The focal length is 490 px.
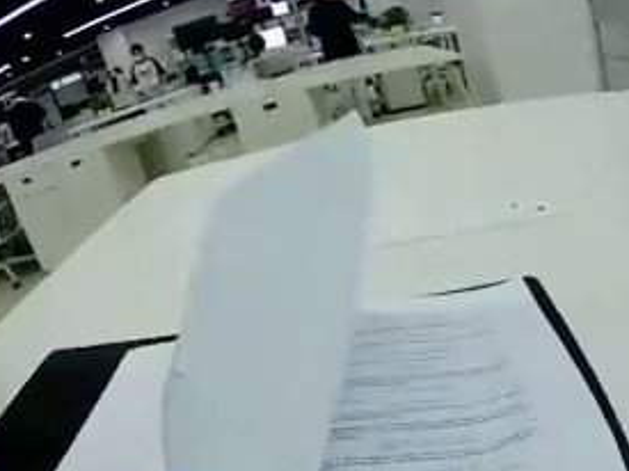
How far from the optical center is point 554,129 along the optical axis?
0.78 meters

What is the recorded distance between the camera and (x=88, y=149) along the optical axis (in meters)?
2.40

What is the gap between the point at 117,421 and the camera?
0.33 m

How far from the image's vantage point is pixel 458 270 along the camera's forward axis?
434 mm

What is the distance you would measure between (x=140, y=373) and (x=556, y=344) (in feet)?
1.10

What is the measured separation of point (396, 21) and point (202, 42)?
2371mm

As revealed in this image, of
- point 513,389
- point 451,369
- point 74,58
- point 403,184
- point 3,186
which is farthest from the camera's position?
point 74,58

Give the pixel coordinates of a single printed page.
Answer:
(264, 318)

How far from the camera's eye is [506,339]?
1.048 ft

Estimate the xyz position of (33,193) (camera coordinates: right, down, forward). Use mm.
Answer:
(-1622, -282, 2481)

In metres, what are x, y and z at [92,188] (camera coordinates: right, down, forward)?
(-1.199, -0.277, 2.446)

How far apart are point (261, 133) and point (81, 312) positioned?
1943mm

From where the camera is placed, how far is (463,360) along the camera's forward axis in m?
0.31

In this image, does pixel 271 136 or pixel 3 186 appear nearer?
pixel 271 136

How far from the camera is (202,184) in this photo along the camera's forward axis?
96.2cm

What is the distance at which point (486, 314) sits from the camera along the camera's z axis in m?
0.35

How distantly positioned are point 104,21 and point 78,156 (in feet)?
12.81

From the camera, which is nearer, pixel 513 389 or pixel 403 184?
pixel 513 389
